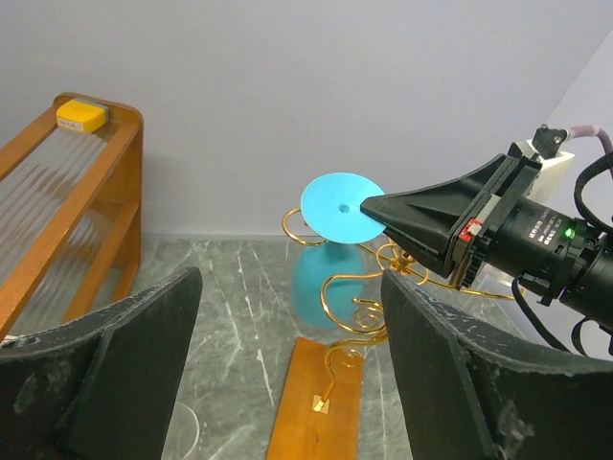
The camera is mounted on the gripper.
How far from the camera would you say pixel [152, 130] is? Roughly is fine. The camera is 63cm from pixel [152, 130].
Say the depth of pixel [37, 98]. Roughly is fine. That's 55cm.
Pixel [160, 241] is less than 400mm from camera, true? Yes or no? No
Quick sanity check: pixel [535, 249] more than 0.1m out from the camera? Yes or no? Yes
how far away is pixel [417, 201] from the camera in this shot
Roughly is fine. 30cm from the camera.
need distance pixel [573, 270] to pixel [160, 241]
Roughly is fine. ~69cm
